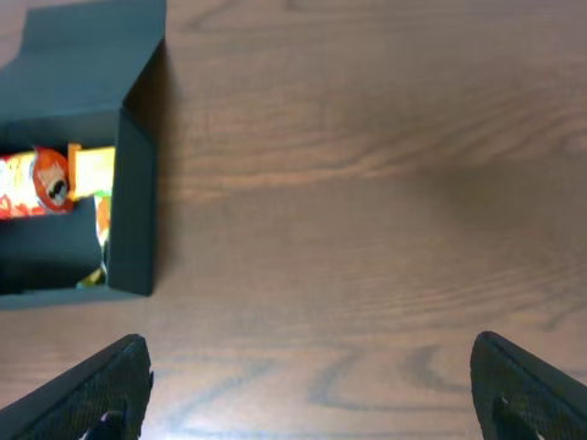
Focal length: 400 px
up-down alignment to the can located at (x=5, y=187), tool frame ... Down: 6.2 cm.
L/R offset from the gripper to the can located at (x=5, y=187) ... Left: 29.5 cm.
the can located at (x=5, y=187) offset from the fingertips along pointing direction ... 28.9 cm.
